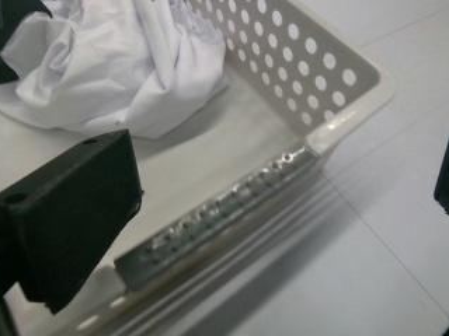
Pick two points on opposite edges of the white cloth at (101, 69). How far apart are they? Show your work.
Actual size ~ 13.4 cm
Edges: (13, 69), (222, 69)
Size in the image = 222 - 13 = 209 px
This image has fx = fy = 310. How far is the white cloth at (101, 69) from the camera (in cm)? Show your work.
Depth = focal length * actual size / size in the image = 310 * 13.4 / 209 = 19.9 cm
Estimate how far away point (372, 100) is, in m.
0.134
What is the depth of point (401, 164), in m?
0.222
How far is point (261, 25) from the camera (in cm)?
19.7
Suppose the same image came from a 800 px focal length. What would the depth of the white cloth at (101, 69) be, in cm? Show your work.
Depth = focal length * actual size / size in the image = 800 * 13.4 / 209 = 51.3 cm
